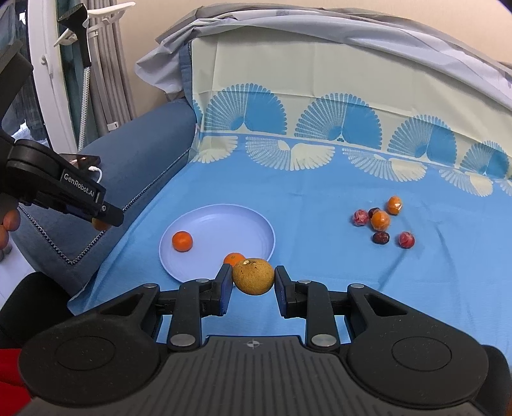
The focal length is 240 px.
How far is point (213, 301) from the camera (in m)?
0.10
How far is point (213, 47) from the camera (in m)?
0.63
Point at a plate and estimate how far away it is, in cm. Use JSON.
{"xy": [223, 224], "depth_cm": 45.8}
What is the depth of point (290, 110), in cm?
67.8
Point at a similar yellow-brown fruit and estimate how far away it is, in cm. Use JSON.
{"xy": [253, 276], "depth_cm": 13.0}
